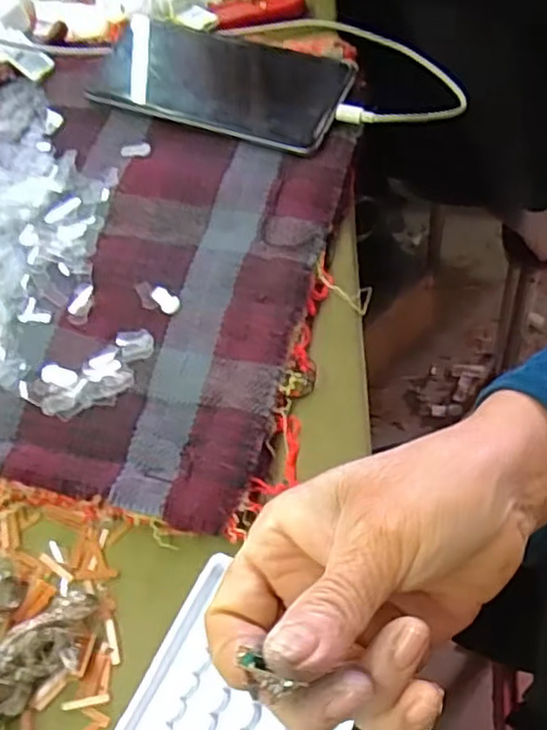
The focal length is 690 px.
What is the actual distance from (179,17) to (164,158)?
138 millimetres

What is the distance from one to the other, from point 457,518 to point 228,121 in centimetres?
32.6

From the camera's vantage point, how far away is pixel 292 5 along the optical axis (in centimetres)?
53.1

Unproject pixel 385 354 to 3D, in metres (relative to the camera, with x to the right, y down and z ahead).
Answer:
(0.203, -0.008, 1.196)

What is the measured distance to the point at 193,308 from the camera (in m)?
0.395

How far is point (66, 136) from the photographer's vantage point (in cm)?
48.5

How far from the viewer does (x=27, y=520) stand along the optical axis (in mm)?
364

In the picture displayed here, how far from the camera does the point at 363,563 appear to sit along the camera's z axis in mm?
200

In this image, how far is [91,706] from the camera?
0.307 m

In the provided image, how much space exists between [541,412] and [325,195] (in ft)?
0.731

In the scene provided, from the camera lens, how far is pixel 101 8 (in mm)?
556

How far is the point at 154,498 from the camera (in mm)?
340

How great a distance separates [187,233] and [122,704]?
10.17 inches

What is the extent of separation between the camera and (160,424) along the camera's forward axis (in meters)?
0.362

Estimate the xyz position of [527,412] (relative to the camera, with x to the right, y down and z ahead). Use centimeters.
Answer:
(9.4, 1.9, 24.1)

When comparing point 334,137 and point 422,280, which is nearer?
point 334,137

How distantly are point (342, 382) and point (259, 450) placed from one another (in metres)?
0.061

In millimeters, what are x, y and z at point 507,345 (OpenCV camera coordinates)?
(403, -25, 1136)

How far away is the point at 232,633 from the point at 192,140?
33.5 centimetres
